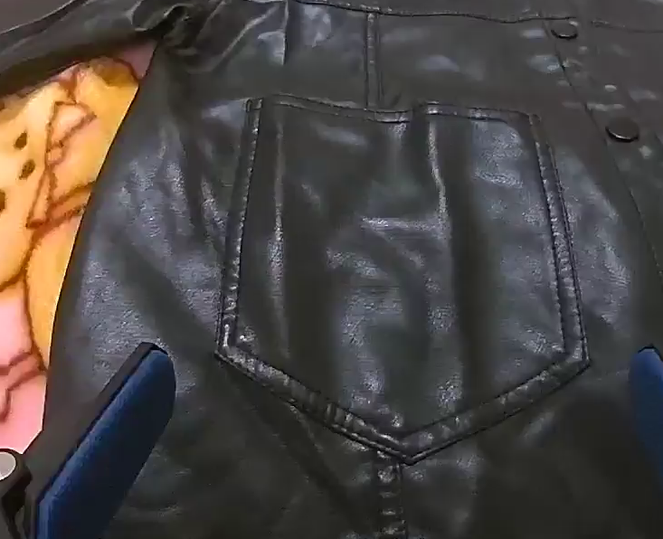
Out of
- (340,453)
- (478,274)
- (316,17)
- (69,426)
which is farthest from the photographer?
(316,17)

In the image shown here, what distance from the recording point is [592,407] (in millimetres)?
171

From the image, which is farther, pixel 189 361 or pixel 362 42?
pixel 362 42

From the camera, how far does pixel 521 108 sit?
0.807 feet

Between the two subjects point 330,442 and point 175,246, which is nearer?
point 330,442

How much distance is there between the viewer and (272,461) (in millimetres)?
167

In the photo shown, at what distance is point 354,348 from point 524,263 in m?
0.072

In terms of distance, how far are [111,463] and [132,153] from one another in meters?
0.157

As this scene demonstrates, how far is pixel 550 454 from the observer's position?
0.541 ft

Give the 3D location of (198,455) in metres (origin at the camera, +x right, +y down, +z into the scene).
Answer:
(-0.042, 0.059, 0.166)

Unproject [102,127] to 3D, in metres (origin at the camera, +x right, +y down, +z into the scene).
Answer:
(-0.111, -0.064, 0.245)

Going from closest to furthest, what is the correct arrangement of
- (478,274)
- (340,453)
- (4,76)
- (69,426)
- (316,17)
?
(69,426)
(340,453)
(478,274)
(4,76)
(316,17)

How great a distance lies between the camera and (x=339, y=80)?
272 mm

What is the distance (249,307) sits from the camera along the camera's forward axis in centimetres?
19.1

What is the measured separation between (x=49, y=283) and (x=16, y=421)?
0.056m

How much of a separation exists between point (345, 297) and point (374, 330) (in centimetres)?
1.6

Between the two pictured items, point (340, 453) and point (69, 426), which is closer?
point (69, 426)

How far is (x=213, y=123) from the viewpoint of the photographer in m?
0.234

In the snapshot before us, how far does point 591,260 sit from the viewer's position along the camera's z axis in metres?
0.198

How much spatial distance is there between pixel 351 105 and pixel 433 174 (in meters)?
0.061

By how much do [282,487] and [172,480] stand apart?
3.4 cm

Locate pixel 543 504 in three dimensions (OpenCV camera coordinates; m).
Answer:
(0.064, 0.077, 0.157)

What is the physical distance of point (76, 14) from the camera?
0.935ft
